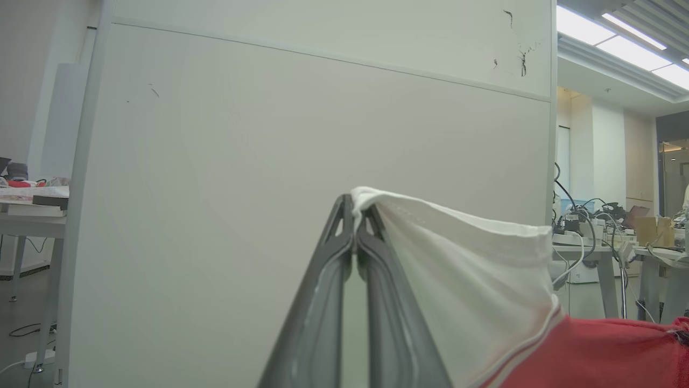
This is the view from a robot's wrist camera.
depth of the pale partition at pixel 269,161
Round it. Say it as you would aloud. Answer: Sixty-four centimetres.
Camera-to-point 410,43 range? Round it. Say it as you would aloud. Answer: Seventy-four centimetres.
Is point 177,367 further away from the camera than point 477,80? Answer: No.
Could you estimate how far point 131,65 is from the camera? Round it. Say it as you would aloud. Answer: Fifty-eight centimetres.
